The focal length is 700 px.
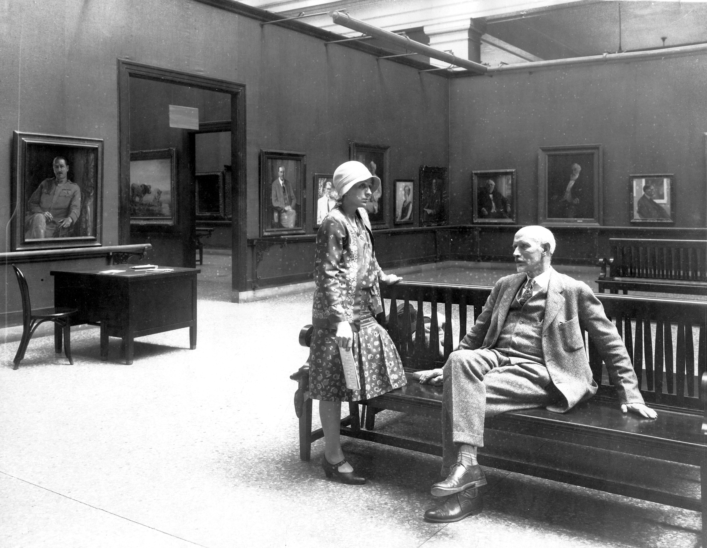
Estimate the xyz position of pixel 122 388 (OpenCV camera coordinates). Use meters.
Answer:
(-2.24, 1.11, 6.81)

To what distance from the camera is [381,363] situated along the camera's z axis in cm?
436

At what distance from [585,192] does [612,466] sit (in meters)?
13.4

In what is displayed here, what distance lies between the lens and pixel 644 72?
1623cm

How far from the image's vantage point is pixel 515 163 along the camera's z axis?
59.4 feet

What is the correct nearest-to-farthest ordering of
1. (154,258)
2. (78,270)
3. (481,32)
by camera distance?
(78,270), (154,258), (481,32)

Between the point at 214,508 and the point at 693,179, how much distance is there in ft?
48.8

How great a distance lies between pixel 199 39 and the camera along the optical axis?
11.6 metres

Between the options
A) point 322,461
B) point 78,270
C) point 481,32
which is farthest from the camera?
point 481,32

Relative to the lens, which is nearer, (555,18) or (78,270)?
(78,270)

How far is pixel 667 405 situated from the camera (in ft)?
13.6

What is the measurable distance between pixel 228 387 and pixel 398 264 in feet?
34.9

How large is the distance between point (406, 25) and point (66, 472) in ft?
33.6

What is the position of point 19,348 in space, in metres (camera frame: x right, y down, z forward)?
(-3.69, 0.82, 7.75)

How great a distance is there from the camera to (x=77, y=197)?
9.84 m

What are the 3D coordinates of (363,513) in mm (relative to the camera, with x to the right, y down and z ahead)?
(58, 1325, 3879)

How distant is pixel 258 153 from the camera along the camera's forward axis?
1285 cm

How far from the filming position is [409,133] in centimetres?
1738

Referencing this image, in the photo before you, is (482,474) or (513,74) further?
(513,74)

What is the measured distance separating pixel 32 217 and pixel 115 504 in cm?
634

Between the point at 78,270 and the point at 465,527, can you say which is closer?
the point at 465,527

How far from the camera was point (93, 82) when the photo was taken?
998 cm

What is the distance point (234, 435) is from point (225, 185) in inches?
655
